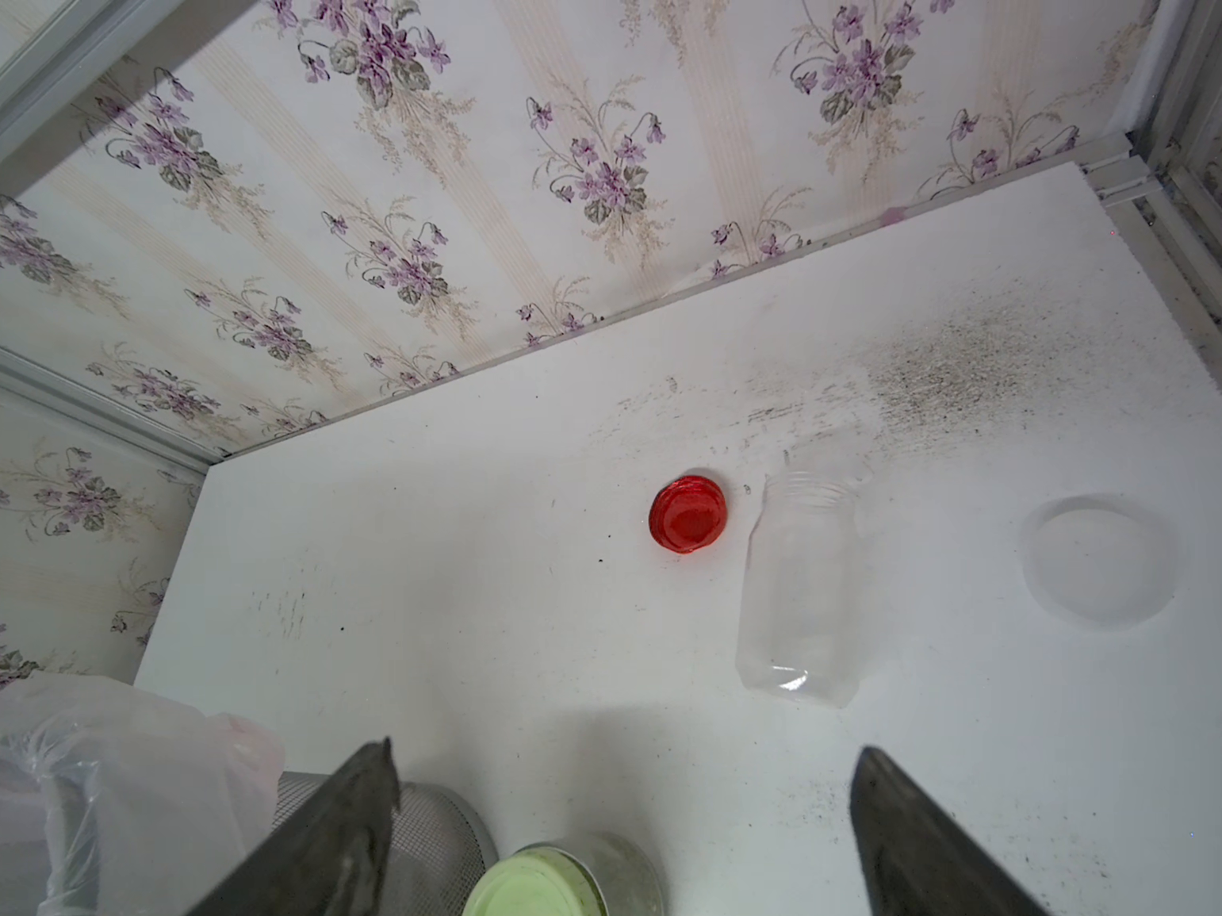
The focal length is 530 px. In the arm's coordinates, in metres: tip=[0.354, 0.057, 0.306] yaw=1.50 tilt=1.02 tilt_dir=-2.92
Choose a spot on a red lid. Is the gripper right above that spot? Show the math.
Red lid: at (689, 514)
Spot straight below the gripper: (818, 784)
Offset right in the picture ≈ -0.072 m
Offset up in the picture ≈ 0.184 m
Picture right, in the arm's axes = (cos(yaw), sin(yaw)) = (cos(1.50), sin(1.50)) = (0.071, 0.997)
Picture up, in the arm's axes = (-sin(yaw), cos(yaw)) = (-0.997, 0.071)
Move = offset right * picture right + offset up * picture up = -0.072 * (0.071, 0.997) + 0.184 * (-0.997, 0.071) = (-0.189, -0.059) m
New position = tip + move = (0.354, 0.057) + (-0.189, -0.059) = (0.165, -0.002) m
Distance to move = sqrt((-0.189)^2 + (-0.059)^2) = 0.198 m
Lined up (within 0.02 m)? 0.198 >= 0.02, so no
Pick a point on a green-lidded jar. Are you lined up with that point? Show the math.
Green-lidded jar: at (549, 898)
Spot straight below the gripper: (818, 784)
Offset right in the picture ≈ -0.130 m
Offset up in the picture ≈ -0.050 m
Picture right, in the arm's axes = (cos(yaw), sin(yaw)) = (cos(1.50), sin(1.50)) = (0.071, 0.997)
Picture up, in the arm's axes = (-sin(yaw), cos(yaw)) = (-0.997, 0.071)
Move = offset right * picture right + offset up * picture up = -0.130 * (0.071, 0.997) + (-0.050) * (-0.997, 0.071) = (0.041, -0.133) m
New position = tip + move = (0.354, 0.057) + (0.041, -0.133) = (0.395, -0.076) m
Distance to move = sqrt(0.041^2 + (-0.133)^2) = 0.139 m
Lined up (within 0.02 m)? 0.139 >= 0.02, so no
